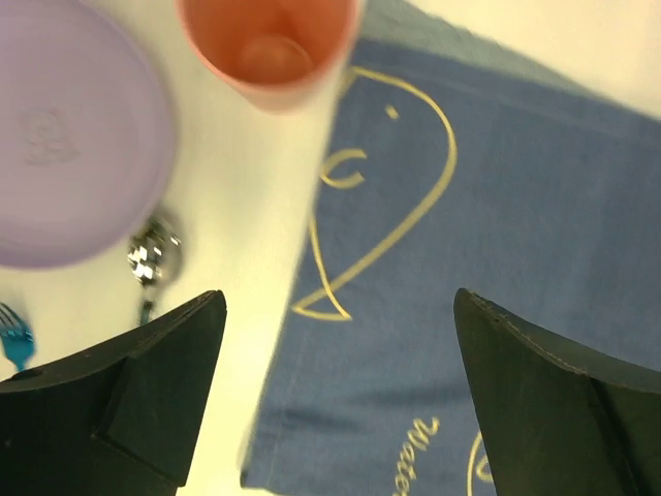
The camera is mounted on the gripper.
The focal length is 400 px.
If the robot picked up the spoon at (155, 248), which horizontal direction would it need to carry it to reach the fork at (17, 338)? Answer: Left
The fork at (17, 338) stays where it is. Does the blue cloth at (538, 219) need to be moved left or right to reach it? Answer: Left
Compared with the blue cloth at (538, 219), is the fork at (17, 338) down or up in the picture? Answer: Down
